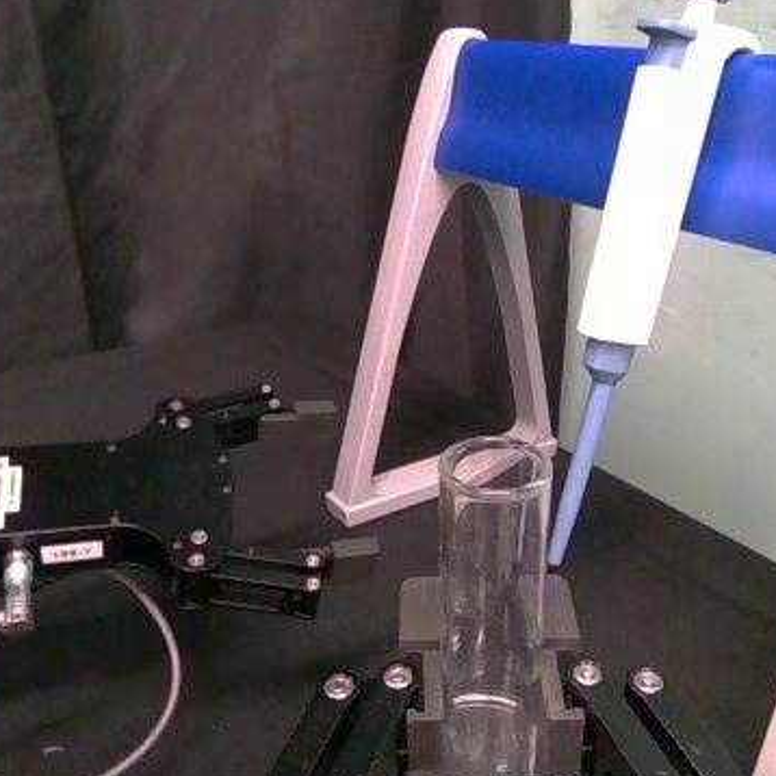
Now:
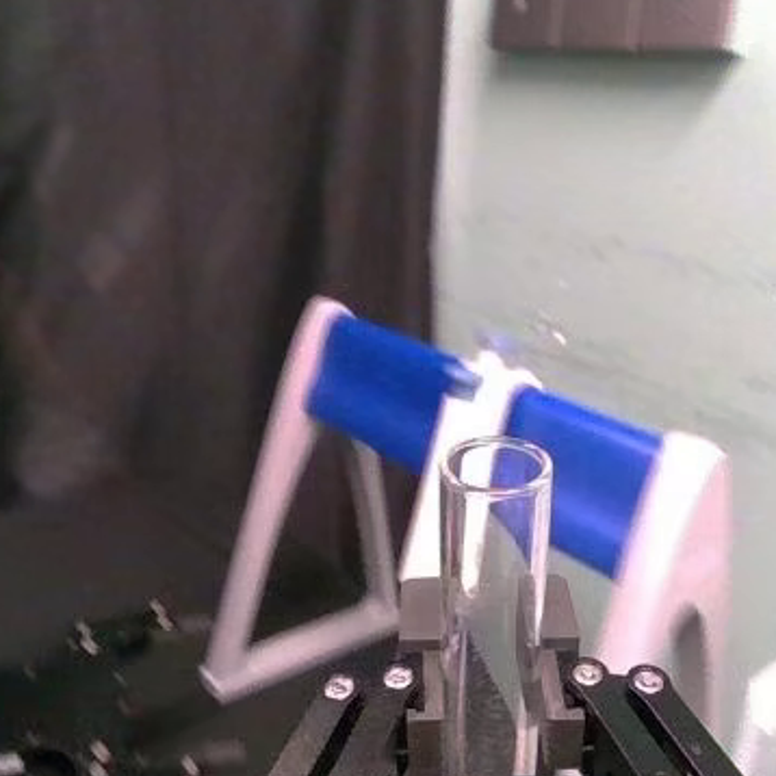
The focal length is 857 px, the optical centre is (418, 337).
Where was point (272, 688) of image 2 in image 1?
[403, 510]
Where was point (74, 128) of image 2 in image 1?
out of view
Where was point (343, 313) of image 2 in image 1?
[476, 37]
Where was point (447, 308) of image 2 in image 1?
hidden
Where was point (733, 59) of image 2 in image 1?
out of view
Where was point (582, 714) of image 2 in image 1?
on the gripper
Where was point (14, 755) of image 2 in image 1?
[95, 542]
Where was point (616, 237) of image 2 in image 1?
out of view
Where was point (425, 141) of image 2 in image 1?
out of view
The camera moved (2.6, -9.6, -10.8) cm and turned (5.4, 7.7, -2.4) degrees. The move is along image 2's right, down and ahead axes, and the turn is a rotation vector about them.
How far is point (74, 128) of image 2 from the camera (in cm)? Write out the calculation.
In image 1: out of view, so can't triangulate
Depth by eye ≈ 74.5 cm
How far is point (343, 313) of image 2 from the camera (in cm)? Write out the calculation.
In image 1: (476, 37)
Lens distortion: small
Without the rotation = (476, 37) rotated by (-5.4, -7.7, 2.4) degrees = (371, 126)
Parallax in y = 126 − 313 = -187 px
Pixels from centre = 126 − 337 = -211 px
Depth = (focal length × move down − pixels from centre × move ahead) / parallax = (857 × (-9.6) − (-211) × (-10.8)) / (-187) = (-8227.2 − 2278.8) / (-187) = -10506 / (-187) = 56.2 cm
